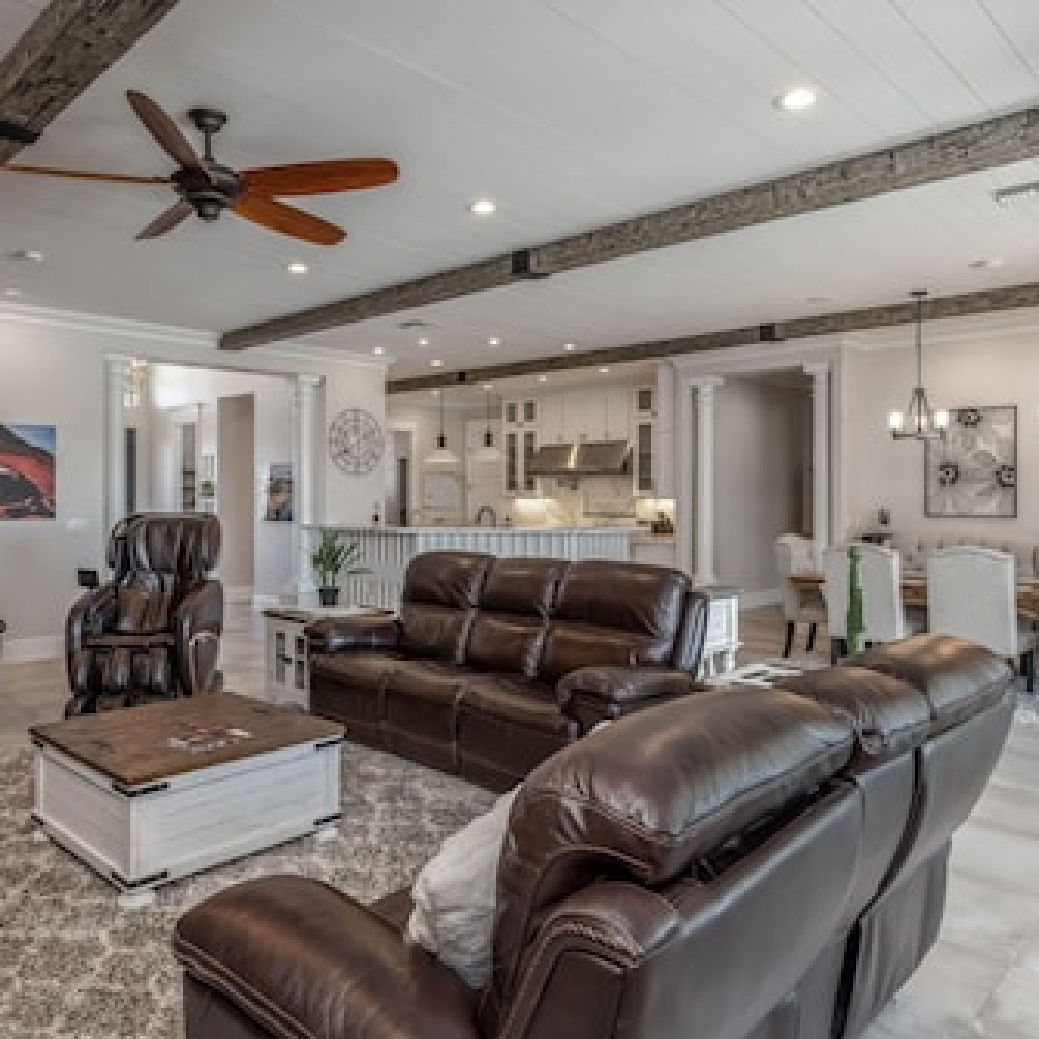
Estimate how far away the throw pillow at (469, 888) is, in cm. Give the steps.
Endpoints: (503, 793), (474, 990)
Physical size ≈ 29.1 cm
Size in pixels = sqrt((503 - 474)^2 + (990 - 793)^2) = 199 px
Focal length ≈ 870 px
Distance = focal length * physical size / size in pixels = 870 * 29.1 / 199 = 127.2 cm
